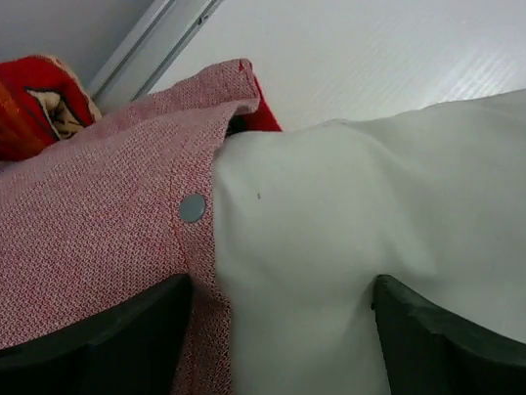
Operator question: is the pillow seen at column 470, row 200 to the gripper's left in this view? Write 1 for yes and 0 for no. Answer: 0
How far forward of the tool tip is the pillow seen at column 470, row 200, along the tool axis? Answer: Still 33mm.
